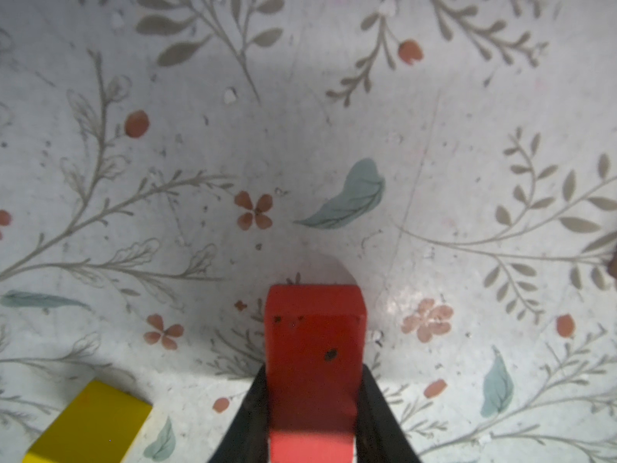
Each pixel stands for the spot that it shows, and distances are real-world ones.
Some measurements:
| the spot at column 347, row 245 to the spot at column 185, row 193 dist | 5.1 centimeters |
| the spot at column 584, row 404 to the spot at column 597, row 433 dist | 1.8 centimeters |
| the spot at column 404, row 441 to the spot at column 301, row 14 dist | 10.0 centimeters |
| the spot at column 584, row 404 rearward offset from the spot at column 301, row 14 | 3.5 centimeters |
